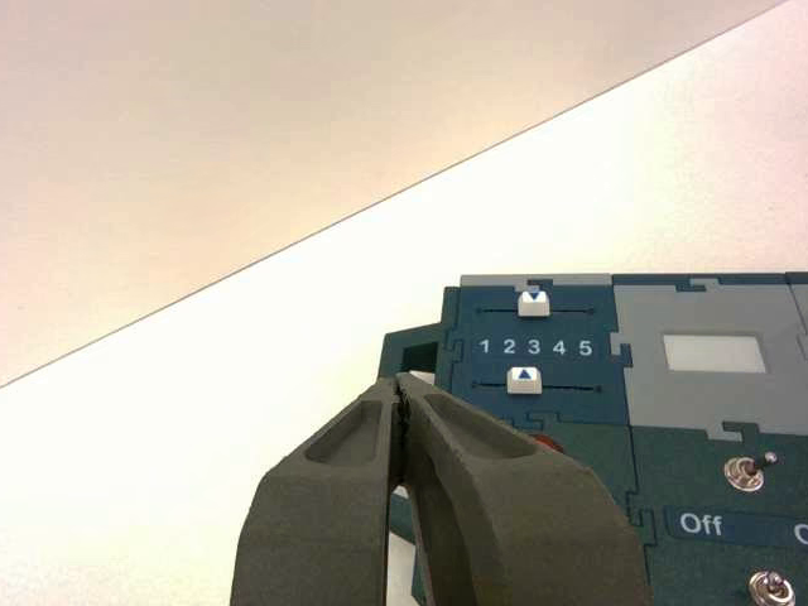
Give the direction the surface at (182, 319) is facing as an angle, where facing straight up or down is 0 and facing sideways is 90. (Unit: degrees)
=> 0
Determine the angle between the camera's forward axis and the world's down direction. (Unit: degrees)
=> 39
